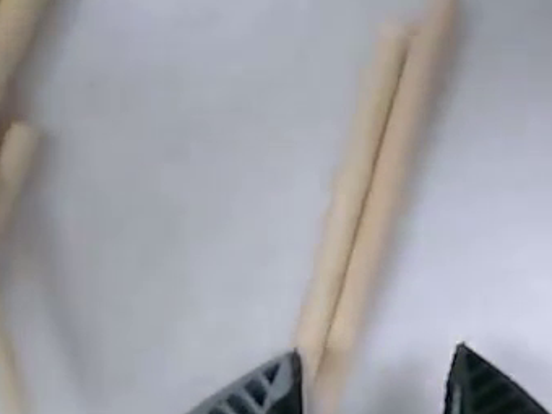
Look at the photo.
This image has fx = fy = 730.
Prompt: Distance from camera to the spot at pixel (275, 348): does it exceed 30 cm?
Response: no

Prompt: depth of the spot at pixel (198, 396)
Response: Depth: 15.4 cm.

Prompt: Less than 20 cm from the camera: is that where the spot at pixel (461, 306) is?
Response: yes

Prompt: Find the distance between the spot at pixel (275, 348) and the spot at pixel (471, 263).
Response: Around 4.3 cm.

